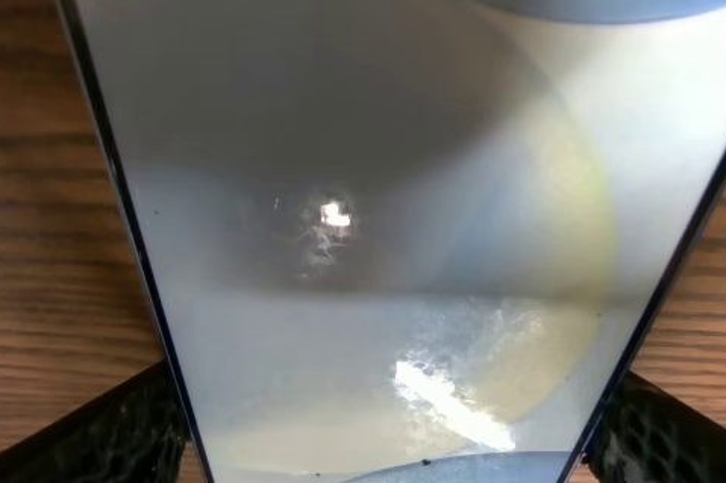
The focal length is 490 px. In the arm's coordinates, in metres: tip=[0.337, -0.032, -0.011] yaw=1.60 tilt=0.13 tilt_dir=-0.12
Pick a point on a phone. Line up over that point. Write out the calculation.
Phone: pixel (426, 121)
Spot straight below the gripper: (390, 385)
Offset right in the picture: about 0.004 m
Offset up in the picture: about 0.056 m
Picture right, in the arm's axes = (cos(yaw), sin(yaw)) = (cos(1.60), sin(1.60)) = (-0.029, 1.000)
Picture up, in the arm's axes = (-sin(yaw), cos(yaw)) = (-1.000, -0.029)
Move = offset right * picture right + offset up * picture up = 0.004 * (-0.029, 1.000) + 0.056 * (-1.000, -0.029) = (-0.056, 0.002) m
New position = tip + move = (0.337, -0.032) + (-0.056, 0.002) = (0.281, -0.030) m
Length of the move = sqrt((-0.056)^2 + 0.002^2) = 0.056 m
Lined up already (within 0.02 m)? 0.056 >= 0.02, so no
